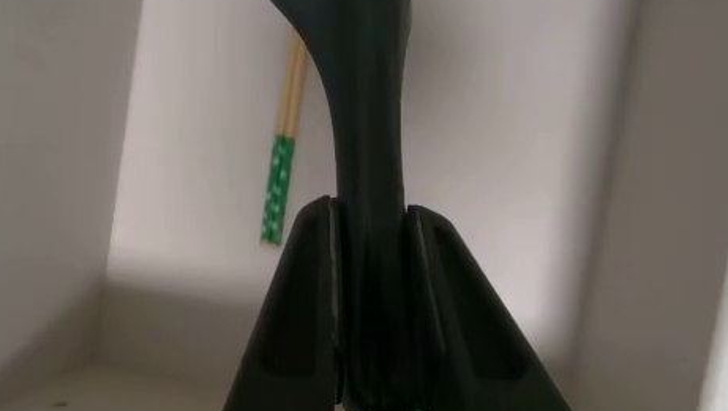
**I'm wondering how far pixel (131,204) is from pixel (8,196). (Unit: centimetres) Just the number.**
10.7

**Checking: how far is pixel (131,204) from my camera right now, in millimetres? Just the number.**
356

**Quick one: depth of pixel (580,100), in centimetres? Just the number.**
34.5

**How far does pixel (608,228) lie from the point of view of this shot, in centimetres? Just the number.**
31.2

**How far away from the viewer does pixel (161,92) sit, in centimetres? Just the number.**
35.4

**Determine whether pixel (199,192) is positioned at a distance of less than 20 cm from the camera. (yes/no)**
no

